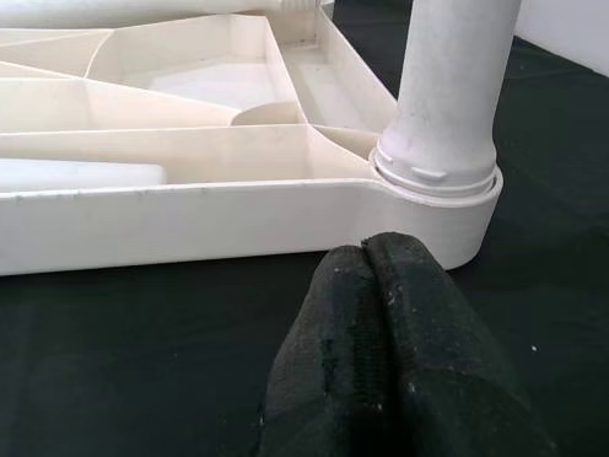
<question>Can you tell if pixel (574, 188) is more than 45 centimetres away from the camera? Return a boolean.</question>
<answer>False</answer>
<question>What is the depth value of pixel (90, 455)?</question>
<answer>15.2 centimetres</answer>
<question>From the camera's point of view, how much farther is pixel (162, 252) than pixel (91, 399)?</question>
<answer>4.4 centimetres</answer>
<question>What's the z-distance of pixel (85, 141) from the camera?</question>
<answer>21.9 centimetres</answer>
<question>Kindly provide the distance between pixel (85, 141) and pixel (91, 399).</question>
<answer>11.0 centimetres</answer>
<question>Of pixel (544, 220) and pixel (166, 76), which sits deeper in the scene?</question>
<answer>Pixel (166, 76)</answer>
<question>Estimate the distance that separates pixel (166, 76) and pixel (574, 188).</question>
<answer>29.2 centimetres</answer>
<question>How far is pixel (162, 252) located from pixel (544, 220)?</question>
<answer>19.0 centimetres</answer>
